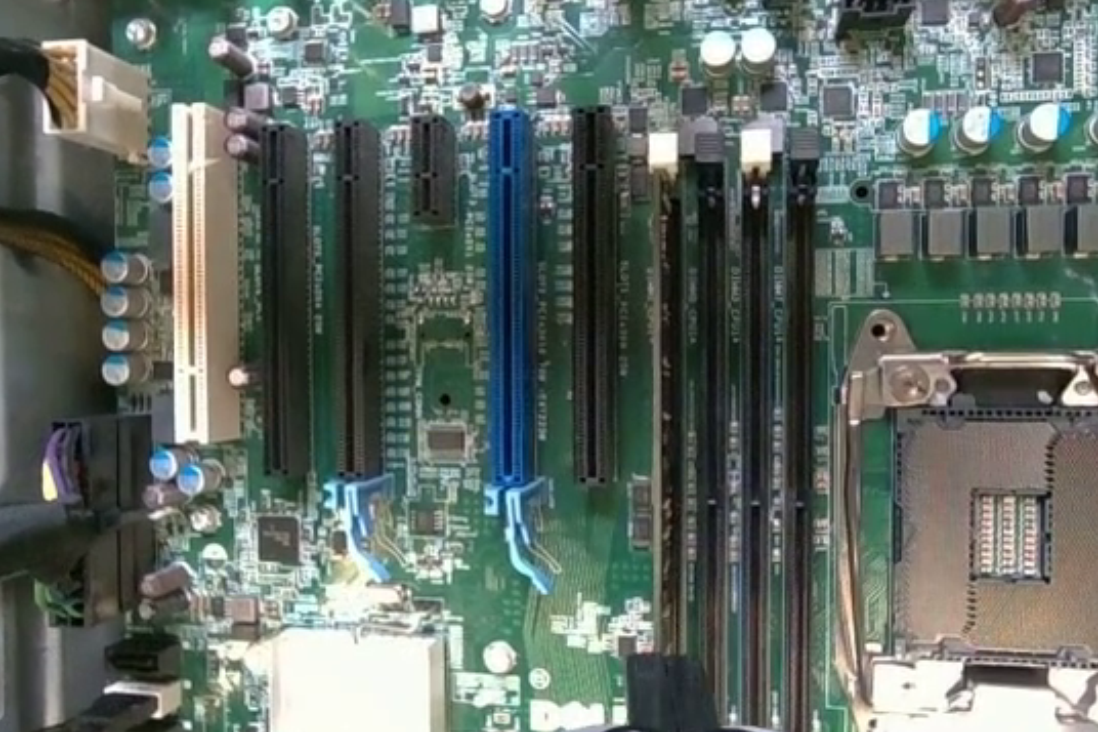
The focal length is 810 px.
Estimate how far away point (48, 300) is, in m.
0.208
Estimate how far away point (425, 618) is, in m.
0.206
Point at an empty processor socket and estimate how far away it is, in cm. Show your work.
Location: (1012, 530)
Edge pixels: (1009, 658), (1016, 414)
Size in the image = √((1016 - 1009)² + (658 - 414)²) = 244 px
Actual size ≈ 5.6 cm
Depth = focal length · actual size / size in the image = 810 · 5.6 / 244 = 18.6 cm
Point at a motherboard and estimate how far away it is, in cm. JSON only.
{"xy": [459, 386], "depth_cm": 20.7}
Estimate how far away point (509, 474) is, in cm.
19.6
